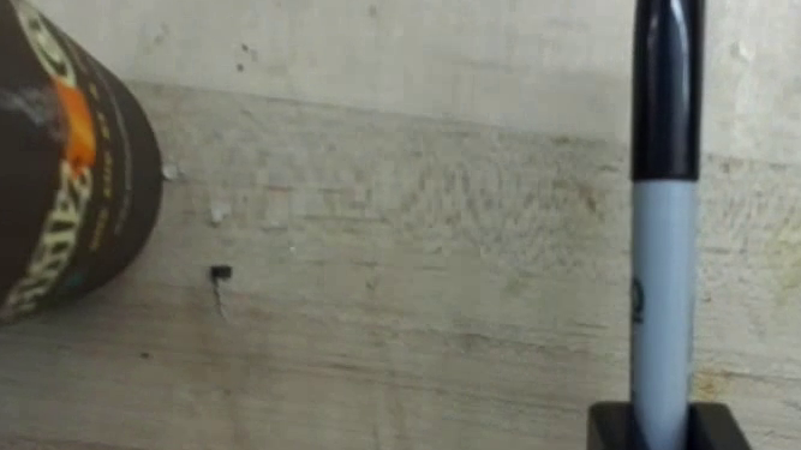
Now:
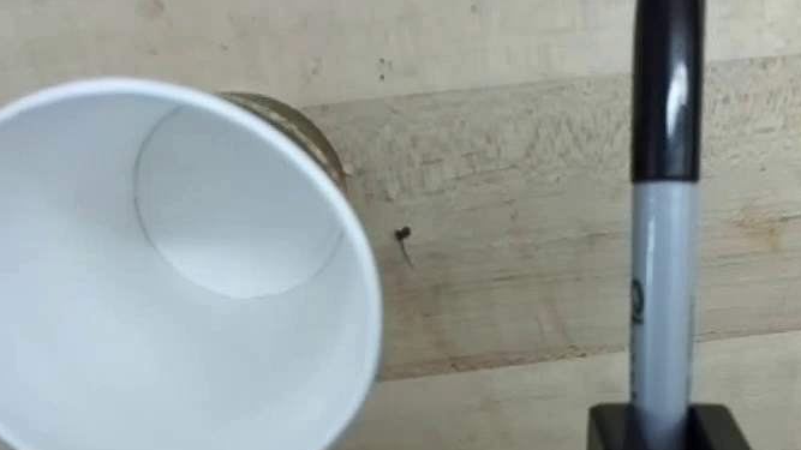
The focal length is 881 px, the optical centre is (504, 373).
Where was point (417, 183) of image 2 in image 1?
[254, 211]
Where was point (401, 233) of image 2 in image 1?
[219, 272]
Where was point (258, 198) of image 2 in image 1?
hidden
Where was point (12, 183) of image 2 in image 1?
out of view
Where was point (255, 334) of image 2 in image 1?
out of view
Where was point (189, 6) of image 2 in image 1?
out of view
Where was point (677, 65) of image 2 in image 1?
moved
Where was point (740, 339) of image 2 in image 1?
out of view
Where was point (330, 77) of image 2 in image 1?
[175, 52]
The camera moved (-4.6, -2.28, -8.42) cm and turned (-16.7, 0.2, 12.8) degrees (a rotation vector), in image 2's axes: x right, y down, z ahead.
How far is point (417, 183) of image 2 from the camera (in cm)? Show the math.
Match in image 1: (254, 211)
Lens distortion: small
Without the rotation = (254, 211) rotated by (16.7, -0.2, -12.8) degrees = (164, -7)
Shift in x = 164 - 417 = -253 px
Pixels from centre = 164 - 504 = -340 px
Depth = (focal length · move right - pixels from centre · move ahead) / shift = (881 · (-4.6) - (-340) · (-8.42)) / (-253) = (-4052.6 - 2862.8) / (-253) = -6915.4 / (-253) = 27.3 cm
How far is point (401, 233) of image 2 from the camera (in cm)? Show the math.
Match in image 1: (219, 272)
Lens distortion: small
Without the rotation = (219, 272) rotated by (16.7, -0.2, -12.8) degrees = (149, 71)
Shift in x = 149 - 401 = -252 px
Pixels from centre = 149 - 504 = -355 px
Depth = (focal length · move right - pixels from centre · move ahead) / shift = (881 · (-4.6) - (-355) · (-8.42)) / (-252) = (-4052.6 - 2989.1) / (-252) = -7041.7 / (-252) = 27.9 cm
